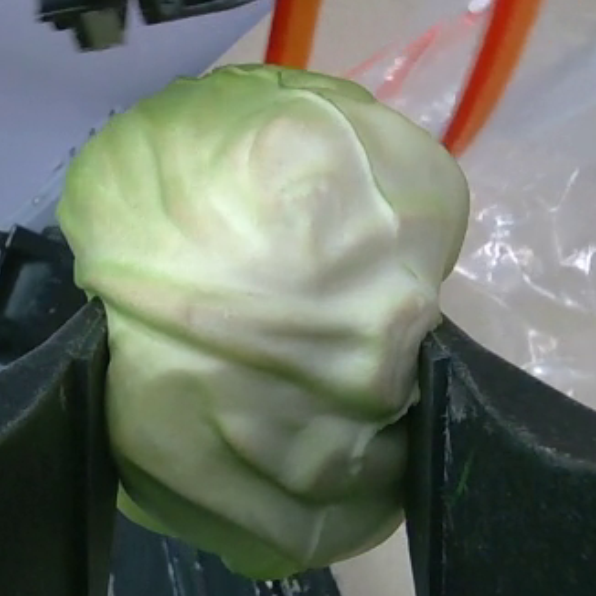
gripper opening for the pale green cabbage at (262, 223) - 5.6cm
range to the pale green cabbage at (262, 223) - 10.8cm
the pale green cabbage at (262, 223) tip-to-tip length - 8.1cm
